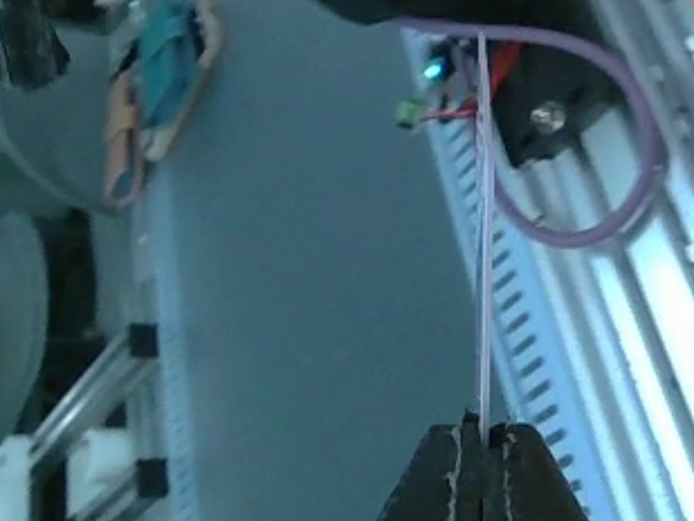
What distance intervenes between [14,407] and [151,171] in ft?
1.959

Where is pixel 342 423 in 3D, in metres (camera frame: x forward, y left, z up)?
(0.529, 0.001, -0.093)

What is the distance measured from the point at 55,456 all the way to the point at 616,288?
715 mm

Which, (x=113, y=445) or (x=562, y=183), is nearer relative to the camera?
(x=562, y=183)

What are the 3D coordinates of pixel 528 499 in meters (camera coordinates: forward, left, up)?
(0.075, -0.015, -0.020)

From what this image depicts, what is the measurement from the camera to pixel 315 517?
0.543 meters

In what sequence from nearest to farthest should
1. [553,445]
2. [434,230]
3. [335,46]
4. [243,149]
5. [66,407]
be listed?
[553,445], [434,230], [335,46], [243,149], [66,407]

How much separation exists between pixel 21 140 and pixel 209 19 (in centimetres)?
26.6

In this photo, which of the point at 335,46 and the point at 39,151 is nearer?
the point at 335,46

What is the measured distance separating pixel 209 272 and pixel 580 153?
0.390 m

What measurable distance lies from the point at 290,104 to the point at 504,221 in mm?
250

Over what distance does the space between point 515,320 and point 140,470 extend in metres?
0.395

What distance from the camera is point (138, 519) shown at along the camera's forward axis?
751mm

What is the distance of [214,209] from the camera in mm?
721

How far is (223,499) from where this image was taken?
25.58 inches

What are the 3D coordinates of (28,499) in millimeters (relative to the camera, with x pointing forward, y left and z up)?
(948, 307, -230)

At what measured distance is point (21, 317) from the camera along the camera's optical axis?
1326 mm

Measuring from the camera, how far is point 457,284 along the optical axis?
17.76 inches

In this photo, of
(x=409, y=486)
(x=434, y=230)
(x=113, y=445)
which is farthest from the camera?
(x=113, y=445)

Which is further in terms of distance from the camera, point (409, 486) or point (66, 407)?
point (66, 407)

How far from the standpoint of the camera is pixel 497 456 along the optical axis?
8.5cm

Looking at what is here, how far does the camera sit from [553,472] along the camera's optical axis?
0.261ft

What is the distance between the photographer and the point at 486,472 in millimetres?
83
